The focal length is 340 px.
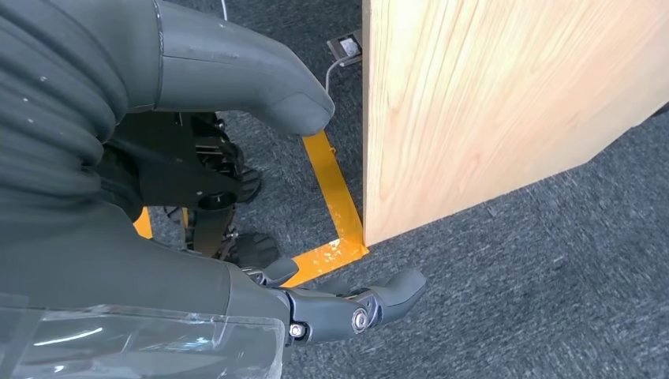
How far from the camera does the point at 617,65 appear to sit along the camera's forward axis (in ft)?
1.331

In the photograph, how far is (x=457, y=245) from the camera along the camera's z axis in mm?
731

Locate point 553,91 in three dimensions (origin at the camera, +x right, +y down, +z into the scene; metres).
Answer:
(0.266, -0.123, 0.406)

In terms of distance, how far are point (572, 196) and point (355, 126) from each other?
523mm

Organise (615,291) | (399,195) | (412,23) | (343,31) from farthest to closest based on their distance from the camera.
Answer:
(343,31)
(615,291)
(399,195)
(412,23)

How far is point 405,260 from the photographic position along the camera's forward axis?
0.729m

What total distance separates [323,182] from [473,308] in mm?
422

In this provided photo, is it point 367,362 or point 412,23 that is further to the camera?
point 367,362

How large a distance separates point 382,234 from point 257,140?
0.406 m

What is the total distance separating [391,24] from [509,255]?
635 mm

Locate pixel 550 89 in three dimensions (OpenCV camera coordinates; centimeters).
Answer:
(25.7, -12.4, 39.9)

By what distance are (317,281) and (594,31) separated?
602mm

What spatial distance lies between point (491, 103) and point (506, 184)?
374 millimetres

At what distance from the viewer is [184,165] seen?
0.329m

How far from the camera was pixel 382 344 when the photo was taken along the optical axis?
66.7 centimetres

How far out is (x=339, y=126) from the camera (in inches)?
34.20

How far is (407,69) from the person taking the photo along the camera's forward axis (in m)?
0.279

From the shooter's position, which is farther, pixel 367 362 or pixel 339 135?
pixel 339 135

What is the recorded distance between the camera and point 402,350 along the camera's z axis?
2.165 ft

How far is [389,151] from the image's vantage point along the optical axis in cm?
39.5

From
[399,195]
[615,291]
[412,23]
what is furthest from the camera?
[615,291]

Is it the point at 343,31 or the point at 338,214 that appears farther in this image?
the point at 343,31

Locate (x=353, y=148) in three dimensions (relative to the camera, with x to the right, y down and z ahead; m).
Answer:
(0.049, -0.114, 0.845)
